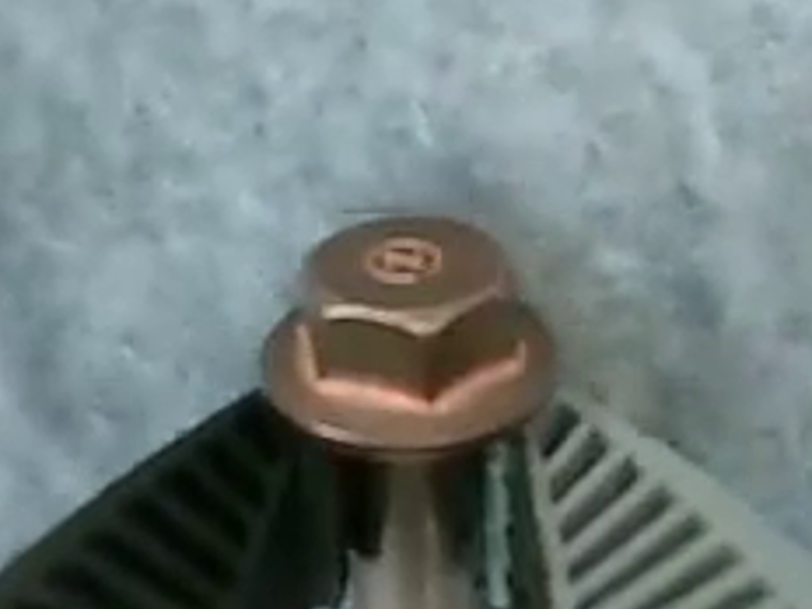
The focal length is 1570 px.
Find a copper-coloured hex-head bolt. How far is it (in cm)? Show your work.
Location: (411, 351)
Opposite edges: (274, 336), (547, 336)
Size in pixels = 547 − 274 = 273 px
True size ≈ 1.9 cm
Depth = focal length × true size / size in pixels = 1570 × 1.9 / 273 = 10.9 cm
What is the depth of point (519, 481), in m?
0.11
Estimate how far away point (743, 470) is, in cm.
12.1
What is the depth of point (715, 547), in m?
0.10
